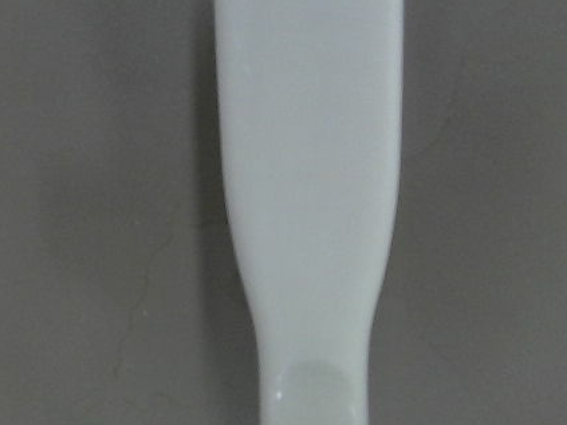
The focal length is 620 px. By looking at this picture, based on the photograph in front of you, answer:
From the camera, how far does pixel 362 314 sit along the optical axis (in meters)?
0.150

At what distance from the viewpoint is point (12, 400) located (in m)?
0.232

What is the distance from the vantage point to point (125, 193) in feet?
0.738

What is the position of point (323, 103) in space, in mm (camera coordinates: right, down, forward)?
(9, -25, 144)

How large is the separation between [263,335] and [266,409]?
0.057 feet

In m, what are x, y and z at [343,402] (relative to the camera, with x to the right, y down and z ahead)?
(0.014, 0.046, 0.148)

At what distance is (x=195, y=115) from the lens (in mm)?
223

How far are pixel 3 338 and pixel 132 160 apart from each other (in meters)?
0.084

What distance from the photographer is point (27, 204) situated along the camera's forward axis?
0.224 meters

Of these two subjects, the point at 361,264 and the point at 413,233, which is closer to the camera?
the point at 361,264

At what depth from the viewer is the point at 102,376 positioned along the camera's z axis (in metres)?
0.232

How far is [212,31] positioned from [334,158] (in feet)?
0.321

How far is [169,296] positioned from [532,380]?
142 millimetres

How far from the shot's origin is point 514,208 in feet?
0.760

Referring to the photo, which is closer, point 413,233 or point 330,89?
point 330,89

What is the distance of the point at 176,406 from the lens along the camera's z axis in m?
0.235

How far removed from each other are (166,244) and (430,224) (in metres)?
0.098

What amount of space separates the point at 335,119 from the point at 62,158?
12.0cm

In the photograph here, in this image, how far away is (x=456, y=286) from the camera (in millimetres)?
234

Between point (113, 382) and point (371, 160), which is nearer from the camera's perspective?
point (371, 160)

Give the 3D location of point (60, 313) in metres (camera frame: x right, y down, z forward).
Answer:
(-0.084, 0.038, 0.229)
